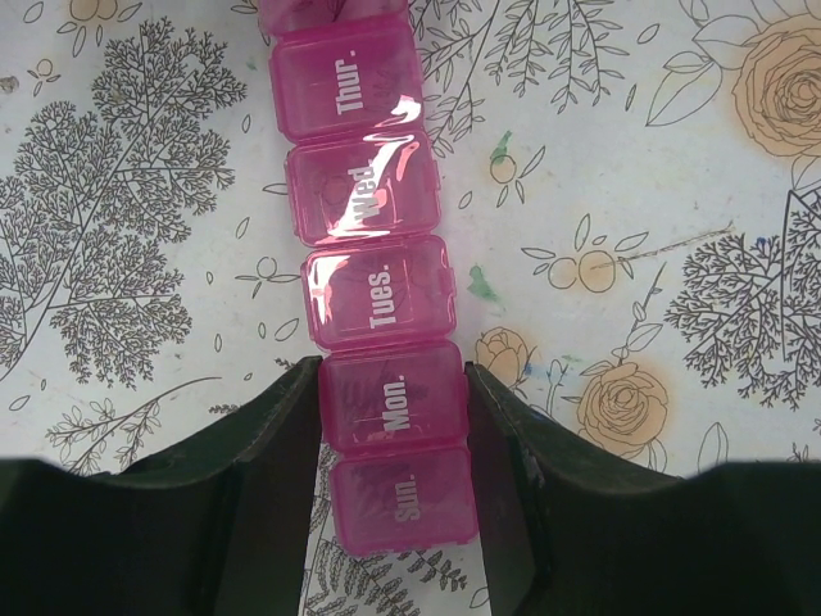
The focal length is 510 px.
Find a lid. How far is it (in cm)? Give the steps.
Location: (380, 294)
Endpoints: (307, 303), (453, 283)
Apparent size = √((453 - 307)² + (303 - 283)²) = 147 px
Real size ≈ 3.9 cm
Distance from the camera = focal length × real size / apparent size = 510 × 3.9 / 147 = 13.5 cm
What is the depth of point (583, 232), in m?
0.151
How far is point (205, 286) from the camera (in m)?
0.162
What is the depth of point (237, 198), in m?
0.160
